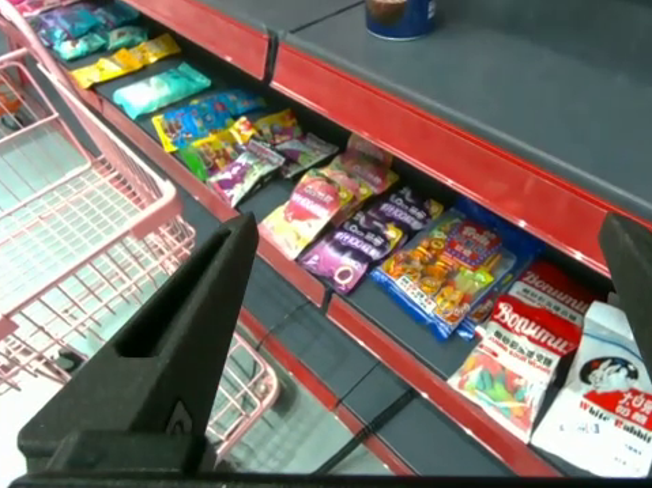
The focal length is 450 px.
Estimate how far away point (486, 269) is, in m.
0.703
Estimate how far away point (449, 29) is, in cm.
42.9
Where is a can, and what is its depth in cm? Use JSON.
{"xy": [400, 21], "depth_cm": 38.8}
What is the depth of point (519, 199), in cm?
30.3
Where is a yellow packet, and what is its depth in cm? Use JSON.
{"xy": [155, 48], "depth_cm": 125.2}
